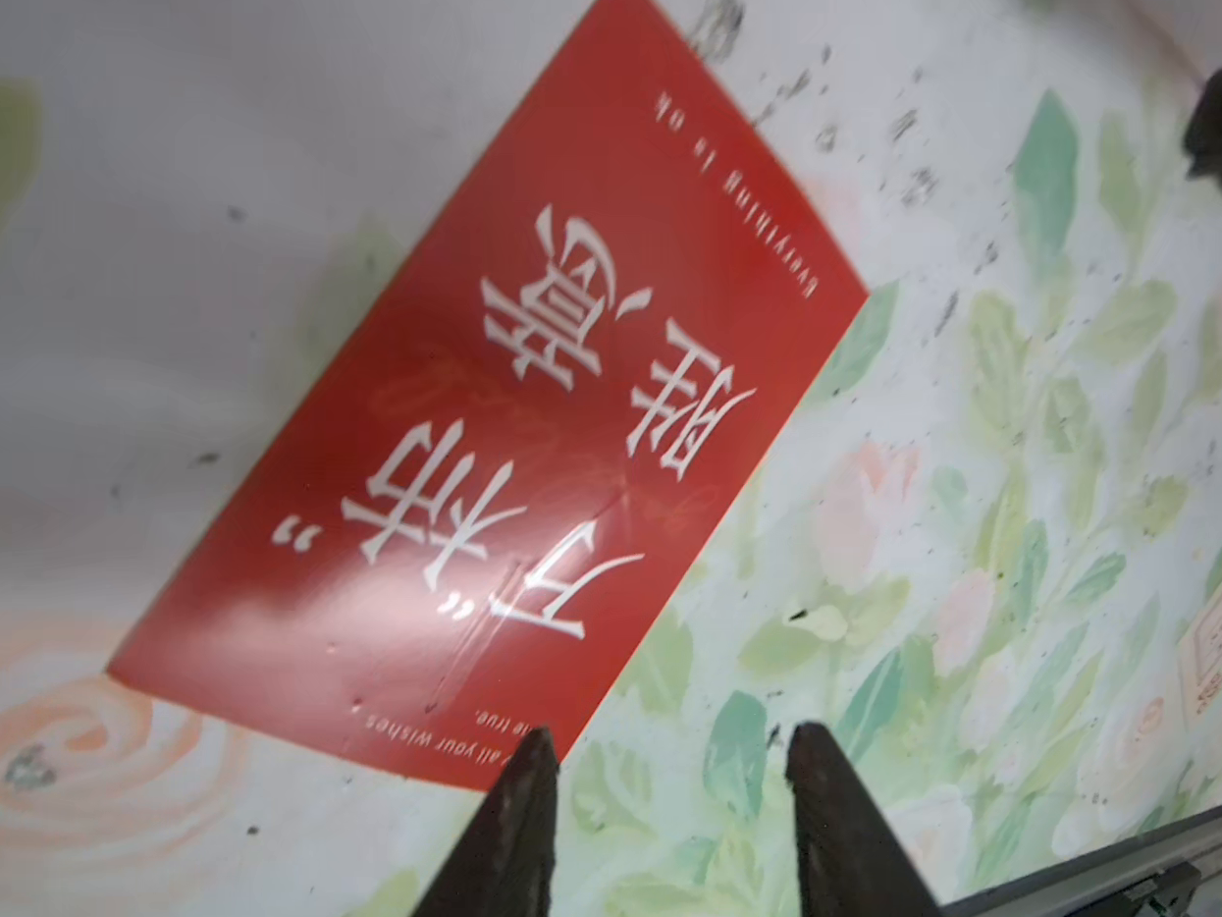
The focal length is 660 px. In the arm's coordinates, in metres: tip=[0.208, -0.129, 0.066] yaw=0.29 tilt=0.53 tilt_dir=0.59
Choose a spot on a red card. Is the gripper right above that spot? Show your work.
Red card: at (418, 595)
Going straight down, the gripper lands at: (553, 565)
Offset right in the picture ≈ -0.028 m
Offset up in the picture ≈ 0.002 m
Picture right, in the arm's axes = (cos(yaw), sin(yaw)) = (cos(0.29), sin(0.29)) = (0.958, 0.286)
Picture up, in the arm's axes = (-sin(yaw), cos(yaw)) = (-0.286, 0.958)
Move = offset right × picture right + offset up × picture up = -0.028 × (0.958, 0.286) + 0.002 × (-0.286, 0.958) = (-0.027, -0.006) m
New position = tip + move = (0.208, -0.129) + (-0.027, -0.006) = (0.181, -0.135) m
Length of the move = √((-0.027)² + (-0.006)²) = 0.028 m
Lined up (within 0.02 m)? 0.028 ≥ 0.02, so no
